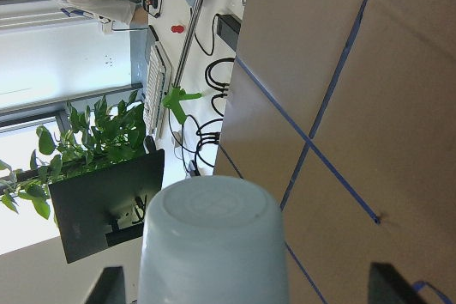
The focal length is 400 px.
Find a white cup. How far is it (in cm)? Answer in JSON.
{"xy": [213, 269], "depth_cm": 13.9}
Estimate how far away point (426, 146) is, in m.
0.434
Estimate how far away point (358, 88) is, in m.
0.502
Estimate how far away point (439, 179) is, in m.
0.429
